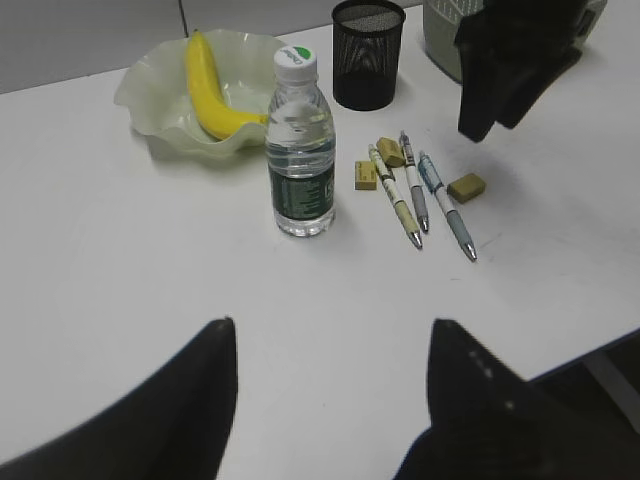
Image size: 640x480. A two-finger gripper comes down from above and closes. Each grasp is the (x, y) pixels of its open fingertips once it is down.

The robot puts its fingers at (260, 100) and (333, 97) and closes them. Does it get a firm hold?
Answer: Yes

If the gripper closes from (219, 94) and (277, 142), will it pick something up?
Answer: No

